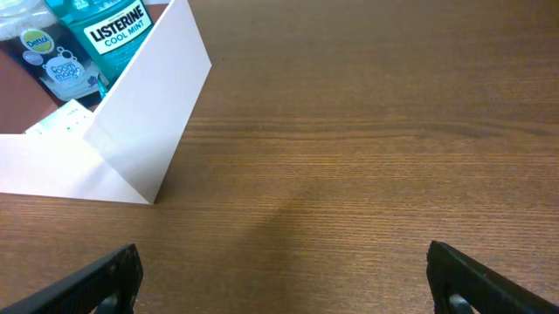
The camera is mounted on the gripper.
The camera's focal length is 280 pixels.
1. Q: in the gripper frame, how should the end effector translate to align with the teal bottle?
left 14.7 centimeters, up 7.4 centimeters
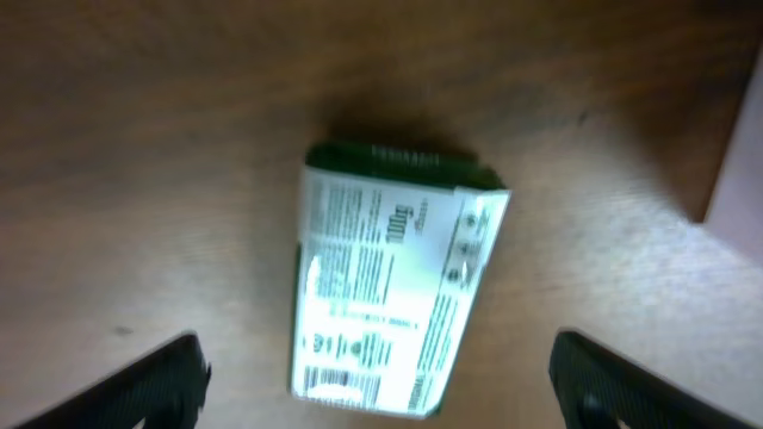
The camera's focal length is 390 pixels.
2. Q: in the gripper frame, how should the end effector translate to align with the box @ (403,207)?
right 0.6 centimeters, up 2.9 centimeters
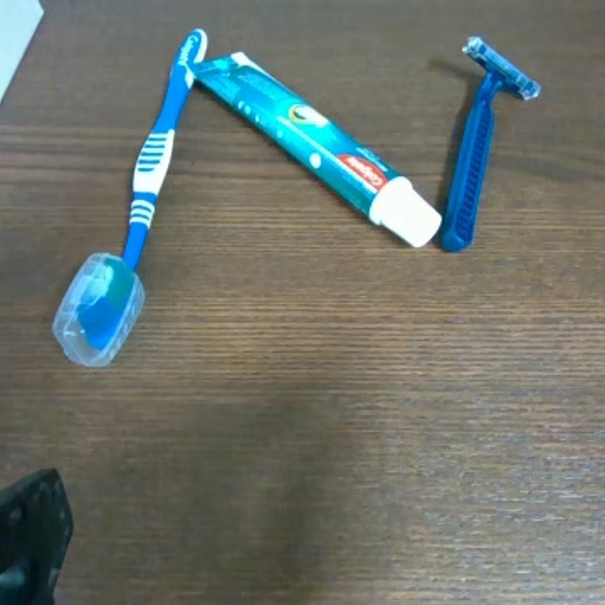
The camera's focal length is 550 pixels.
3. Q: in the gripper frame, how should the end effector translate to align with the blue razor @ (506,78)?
right 8.5 centimeters, up 6.0 centimeters
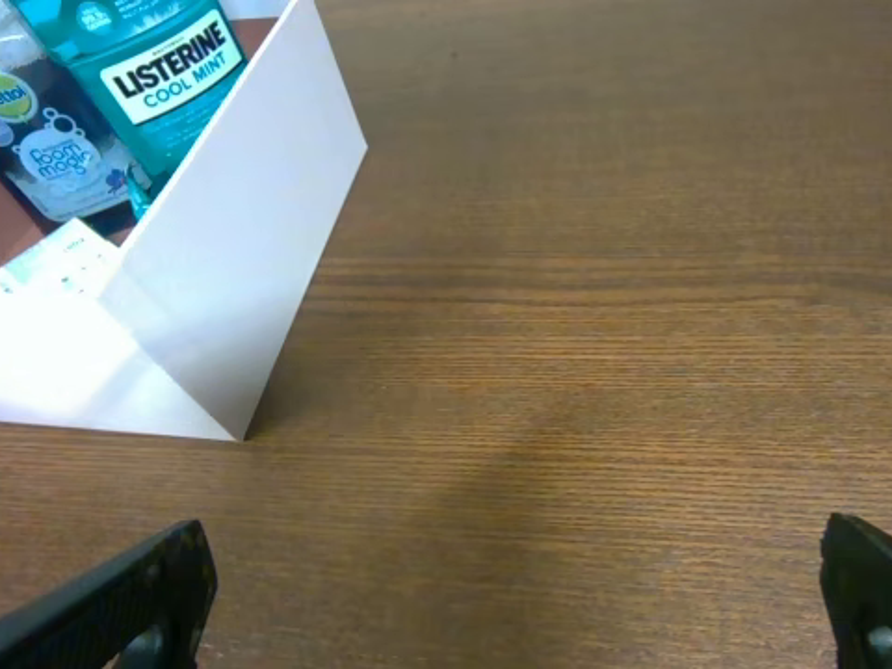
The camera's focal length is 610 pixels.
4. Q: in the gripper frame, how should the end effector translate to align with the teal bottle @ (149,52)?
left 14.6 centimeters, up 7.4 centimeters
